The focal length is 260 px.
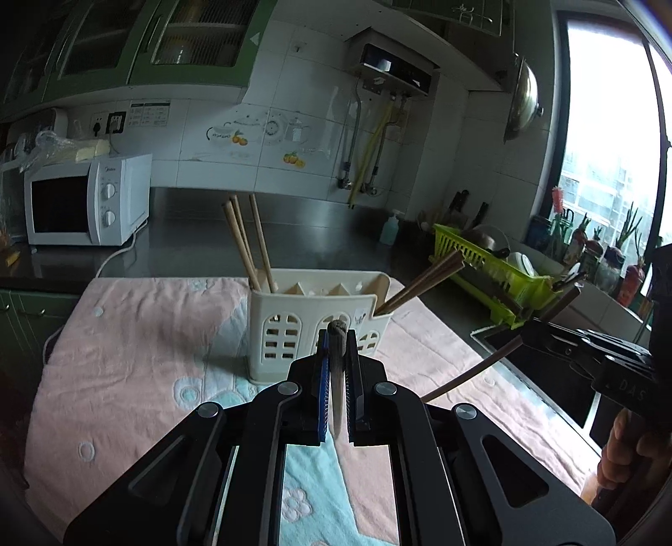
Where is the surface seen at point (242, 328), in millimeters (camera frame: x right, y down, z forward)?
(-162, 95, 408)

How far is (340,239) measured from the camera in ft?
3.465

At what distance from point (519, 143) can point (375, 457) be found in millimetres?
1195

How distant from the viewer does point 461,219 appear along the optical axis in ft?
3.695

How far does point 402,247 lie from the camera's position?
1.176m

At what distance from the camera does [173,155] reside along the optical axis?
30.33 inches

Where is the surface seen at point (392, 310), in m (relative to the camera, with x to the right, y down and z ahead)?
(0.075, 0.053, 0.351)

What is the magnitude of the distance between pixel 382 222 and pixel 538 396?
1062 millimetres

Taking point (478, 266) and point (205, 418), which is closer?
point (205, 418)

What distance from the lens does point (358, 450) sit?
0.254 meters

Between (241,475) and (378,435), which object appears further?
(378,435)

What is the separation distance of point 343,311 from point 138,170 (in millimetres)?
761

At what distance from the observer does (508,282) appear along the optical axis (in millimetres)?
634

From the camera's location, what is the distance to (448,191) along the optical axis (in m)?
1.186

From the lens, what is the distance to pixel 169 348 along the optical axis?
12.26 inches

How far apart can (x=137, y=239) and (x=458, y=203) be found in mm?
1325

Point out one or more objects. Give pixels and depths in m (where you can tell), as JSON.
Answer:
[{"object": "white microwave", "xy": [84, 202]}, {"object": "dark-tipped chopstick", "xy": [337, 370], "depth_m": 0.108}, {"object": "green dish rack", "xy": [496, 273], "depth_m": 0.673}, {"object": "cream utensil caddy", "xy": [318, 324]}]

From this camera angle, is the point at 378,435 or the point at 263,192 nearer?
the point at 378,435
